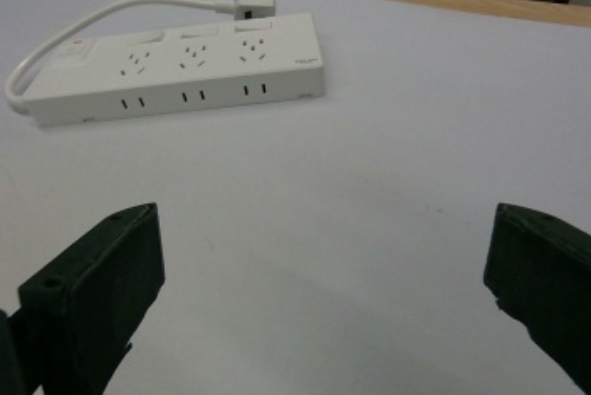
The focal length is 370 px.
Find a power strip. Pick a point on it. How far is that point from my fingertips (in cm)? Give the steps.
Where the fingertips would meet: pixel (318, 221), depth ≈ 11.2 cm
Power strip: pixel (242, 63), depth ≈ 25.6 cm
Forward = object depth - fingertip depth = 25.6 - 11.2 = 14.4 cm
Right of the fingertips ≈ -4.2 cm
Down from the fingertips ≈ -10.0 cm
Total distance = sqrt(forward^2 + right^2 + down^2) = sqrt(14.4^2 + (-4.2)^2 + (-10.0)^2) = 18.0 cm
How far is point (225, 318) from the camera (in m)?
0.16
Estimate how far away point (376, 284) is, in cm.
16.5
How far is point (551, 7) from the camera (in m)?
0.36
